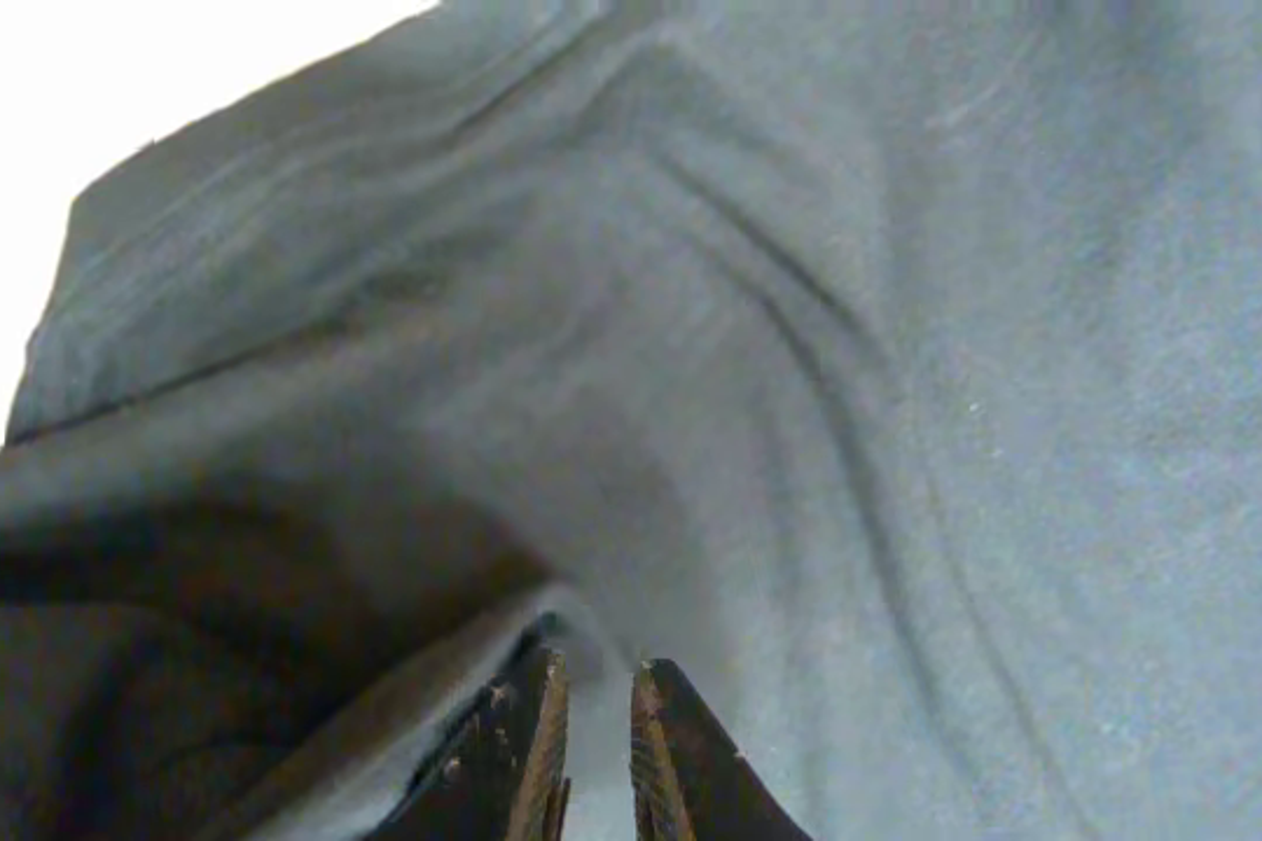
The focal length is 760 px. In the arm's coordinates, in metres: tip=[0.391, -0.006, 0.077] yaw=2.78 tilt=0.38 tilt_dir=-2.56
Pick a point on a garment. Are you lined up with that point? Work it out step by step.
Garment: at (746, 330)
Going straight down, the gripper lands at: (519, 513)
Error right in the image: about 0.055 m
Error up in the image: about 0.042 m
Image right, in the arm's axes = (cos(yaw), sin(yaw)) = (cos(2.78), sin(2.78)) = (-0.935, 0.354)
Image up, in the arm's axes = (-sin(yaw), cos(yaw)) = (-0.354, -0.935)
Move = error right * image right + error up * image up = 0.055 * (-0.935, 0.354) + 0.042 * (-0.354, -0.935) = (-0.066, -0.020) m
Goal = tip + move = (0.391, -0.006) + (-0.066, -0.020) = (0.325, -0.026) m
Length of the move = sqrt((-0.066)^2 + (-0.020)^2) = 0.069 m
Lined up (within 0.02 m)? 0.069 >= 0.02, so no
